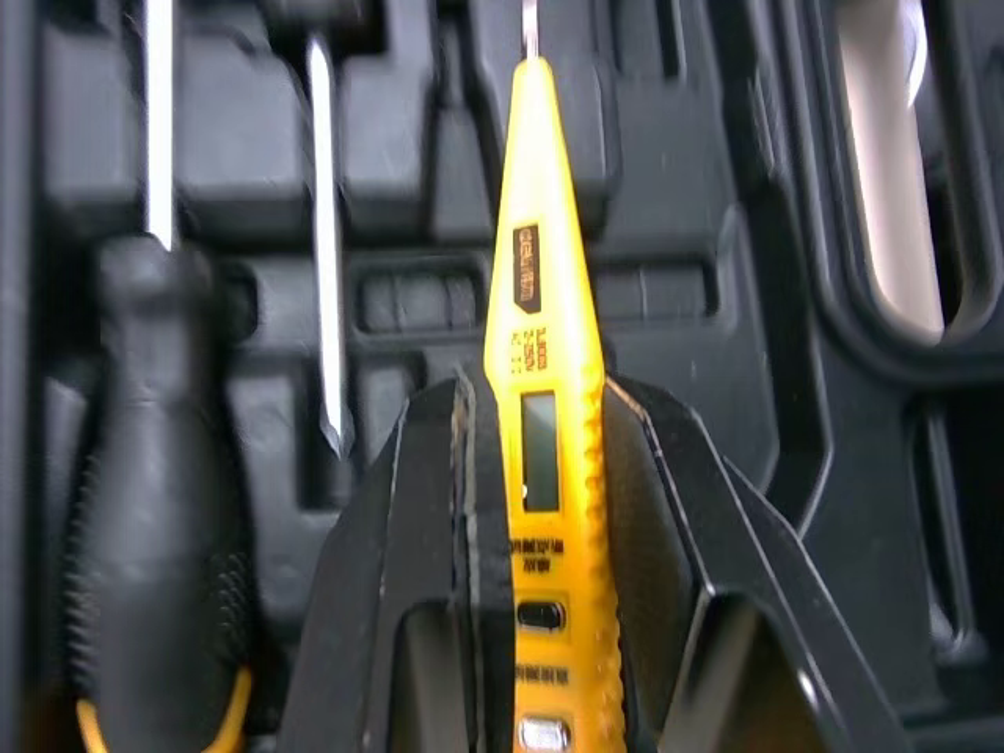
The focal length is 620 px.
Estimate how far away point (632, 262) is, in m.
0.128
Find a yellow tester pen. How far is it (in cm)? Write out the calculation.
Pixel: (532, 269)
Edge pixels: (489, 382), (605, 373)
Size in pixels = √((605 − 489)² + (382 − 373)²) = 116 px
Real size ≈ 1.8 cm
Distance from the camera = focal length × real size ÷ size in pixels = 620 × 1.8 ÷ 116 = 9.6 cm
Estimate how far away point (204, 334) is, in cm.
10.4
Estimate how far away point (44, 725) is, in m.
0.093
